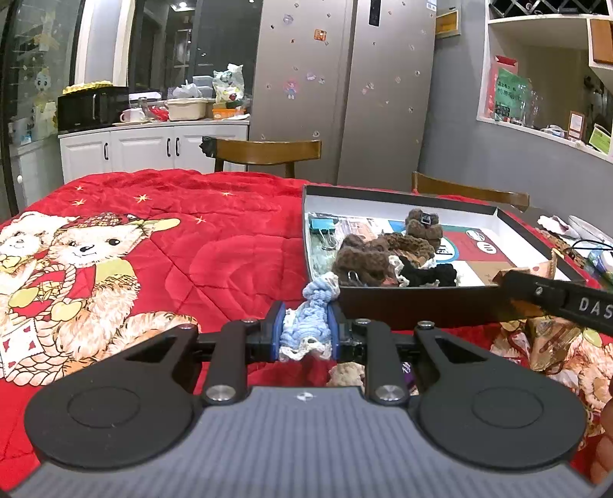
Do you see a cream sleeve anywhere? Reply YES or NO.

NO

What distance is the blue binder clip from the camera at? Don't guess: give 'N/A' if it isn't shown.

Approximately 0.322 m.

